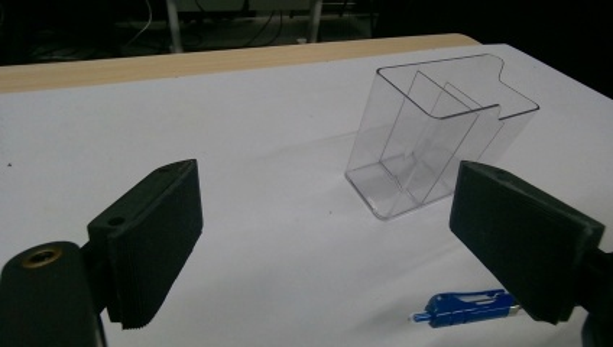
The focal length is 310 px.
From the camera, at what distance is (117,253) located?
0.205 ft

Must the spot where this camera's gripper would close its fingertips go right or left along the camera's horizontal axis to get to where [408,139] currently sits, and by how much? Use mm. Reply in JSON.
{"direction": "right", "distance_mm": 56}

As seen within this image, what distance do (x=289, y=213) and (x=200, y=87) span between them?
7.75 inches

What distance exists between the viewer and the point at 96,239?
2.51 inches

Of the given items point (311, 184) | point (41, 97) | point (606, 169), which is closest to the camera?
point (311, 184)

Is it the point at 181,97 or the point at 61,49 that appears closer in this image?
the point at 181,97

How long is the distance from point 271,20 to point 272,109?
6.482ft

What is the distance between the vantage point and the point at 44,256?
0.06 meters

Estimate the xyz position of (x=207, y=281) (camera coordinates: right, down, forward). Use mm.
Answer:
(-64, 69, 200)

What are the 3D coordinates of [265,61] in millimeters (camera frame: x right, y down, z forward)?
(-60, -162, 453)

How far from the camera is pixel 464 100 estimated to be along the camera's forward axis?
9.80 inches

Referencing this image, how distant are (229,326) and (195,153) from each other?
15.3 cm

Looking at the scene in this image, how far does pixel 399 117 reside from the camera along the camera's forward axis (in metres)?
0.20

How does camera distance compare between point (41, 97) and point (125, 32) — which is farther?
point (125, 32)

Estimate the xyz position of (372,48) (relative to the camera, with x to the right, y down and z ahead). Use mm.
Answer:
(112, -214, 534)

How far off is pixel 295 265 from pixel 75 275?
0.558ft

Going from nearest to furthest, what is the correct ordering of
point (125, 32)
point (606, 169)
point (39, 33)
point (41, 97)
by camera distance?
point (41, 97)
point (606, 169)
point (39, 33)
point (125, 32)

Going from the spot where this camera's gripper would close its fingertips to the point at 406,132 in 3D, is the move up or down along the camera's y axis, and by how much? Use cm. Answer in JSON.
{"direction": "up", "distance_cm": 3.4}

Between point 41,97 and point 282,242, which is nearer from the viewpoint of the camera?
point 282,242

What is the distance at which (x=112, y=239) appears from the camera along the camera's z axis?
0.202 feet

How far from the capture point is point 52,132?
27.4cm

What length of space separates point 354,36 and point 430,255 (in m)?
2.12

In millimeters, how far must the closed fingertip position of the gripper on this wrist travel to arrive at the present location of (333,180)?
166

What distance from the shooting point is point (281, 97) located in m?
0.36

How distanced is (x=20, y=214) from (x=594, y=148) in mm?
571

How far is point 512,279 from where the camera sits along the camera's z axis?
82 millimetres

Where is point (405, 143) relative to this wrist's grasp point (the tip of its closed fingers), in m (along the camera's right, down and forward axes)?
(0.055, -0.027, 0.092)
